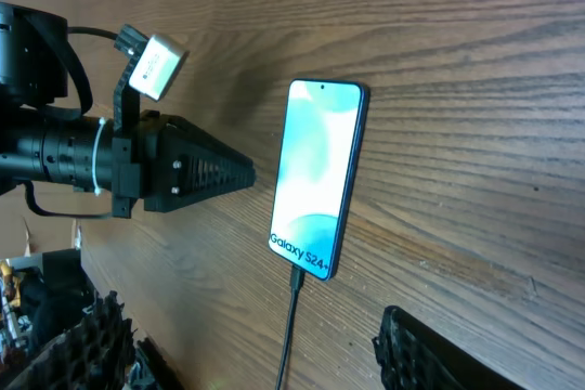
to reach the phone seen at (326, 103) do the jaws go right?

Yes.

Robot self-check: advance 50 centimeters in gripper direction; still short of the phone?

No.

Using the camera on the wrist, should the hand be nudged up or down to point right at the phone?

Up.

